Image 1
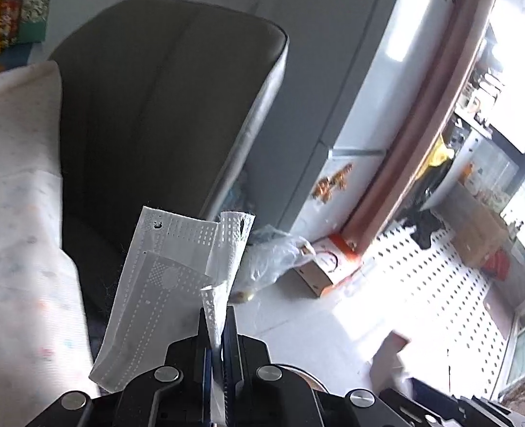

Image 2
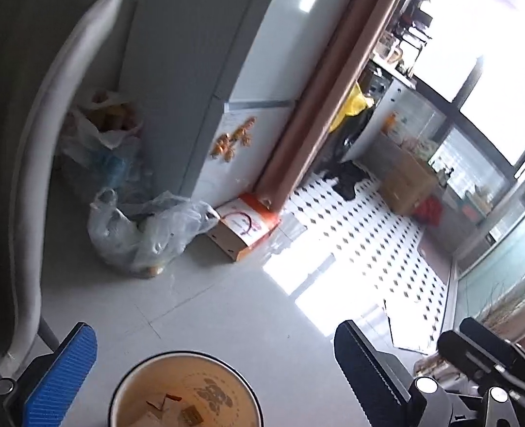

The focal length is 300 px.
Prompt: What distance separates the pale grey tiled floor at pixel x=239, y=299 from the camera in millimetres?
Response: 1057 mm

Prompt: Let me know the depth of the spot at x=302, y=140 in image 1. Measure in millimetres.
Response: 958 mm

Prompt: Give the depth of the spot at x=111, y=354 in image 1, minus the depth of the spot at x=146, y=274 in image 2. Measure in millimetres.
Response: -825 mm

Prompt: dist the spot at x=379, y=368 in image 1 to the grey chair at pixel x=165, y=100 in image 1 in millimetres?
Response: 408 mm

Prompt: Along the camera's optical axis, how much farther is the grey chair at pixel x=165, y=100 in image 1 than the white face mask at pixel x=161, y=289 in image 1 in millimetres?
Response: 271 mm

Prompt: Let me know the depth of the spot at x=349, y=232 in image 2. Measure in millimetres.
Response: 1750 mm

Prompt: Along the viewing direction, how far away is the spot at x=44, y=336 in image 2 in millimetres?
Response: 465 mm

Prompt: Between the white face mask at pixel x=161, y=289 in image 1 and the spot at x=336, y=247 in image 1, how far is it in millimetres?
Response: 1279 mm

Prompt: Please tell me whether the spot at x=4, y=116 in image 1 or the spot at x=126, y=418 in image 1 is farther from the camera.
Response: the spot at x=4, y=116 in image 1

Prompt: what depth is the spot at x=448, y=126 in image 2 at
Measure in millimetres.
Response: 2293 mm

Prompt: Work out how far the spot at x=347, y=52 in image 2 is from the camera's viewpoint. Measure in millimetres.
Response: 952 mm

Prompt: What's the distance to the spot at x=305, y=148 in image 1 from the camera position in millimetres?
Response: 957 mm

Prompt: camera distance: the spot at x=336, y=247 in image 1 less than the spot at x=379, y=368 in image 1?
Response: no

